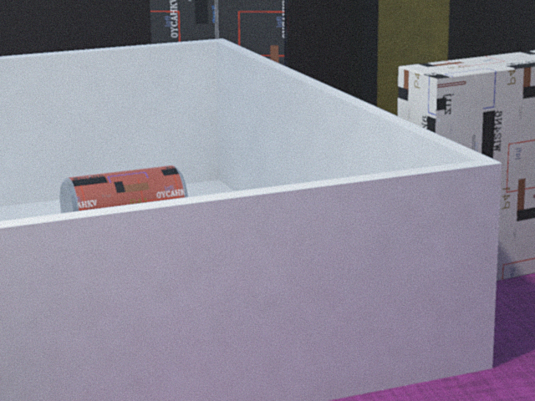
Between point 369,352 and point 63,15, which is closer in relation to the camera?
point 369,352

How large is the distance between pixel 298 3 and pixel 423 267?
40.89 inches

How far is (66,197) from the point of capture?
1316mm

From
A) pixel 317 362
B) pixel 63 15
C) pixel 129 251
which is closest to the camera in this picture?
pixel 129 251

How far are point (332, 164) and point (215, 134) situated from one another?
31.8 centimetres

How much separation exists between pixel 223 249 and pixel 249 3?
0.732m

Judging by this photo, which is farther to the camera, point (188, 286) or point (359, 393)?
point (359, 393)

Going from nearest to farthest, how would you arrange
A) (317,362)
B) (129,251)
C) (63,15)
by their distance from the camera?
(129,251)
(317,362)
(63,15)

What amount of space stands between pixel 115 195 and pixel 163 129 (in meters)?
0.205

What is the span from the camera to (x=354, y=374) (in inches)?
38.52

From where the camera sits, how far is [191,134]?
1.511 m

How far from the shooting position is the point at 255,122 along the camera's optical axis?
55.39 inches

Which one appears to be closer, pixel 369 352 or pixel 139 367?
pixel 139 367

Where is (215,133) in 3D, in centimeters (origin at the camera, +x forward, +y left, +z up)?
(152.2, 6.2, 7.9)

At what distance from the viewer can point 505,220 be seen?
119.9 cm

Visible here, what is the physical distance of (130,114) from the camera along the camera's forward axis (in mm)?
1475

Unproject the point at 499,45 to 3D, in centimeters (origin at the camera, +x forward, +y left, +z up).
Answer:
(185.5, -33.4, 22.3)

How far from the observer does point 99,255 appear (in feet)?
2.859

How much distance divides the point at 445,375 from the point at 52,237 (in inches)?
13.50

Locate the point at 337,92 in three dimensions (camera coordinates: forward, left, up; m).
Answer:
(1.223, -0.066, 0.103)

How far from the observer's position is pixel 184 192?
1.334 m

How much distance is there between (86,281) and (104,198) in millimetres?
436

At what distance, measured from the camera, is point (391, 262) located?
3.163 ft
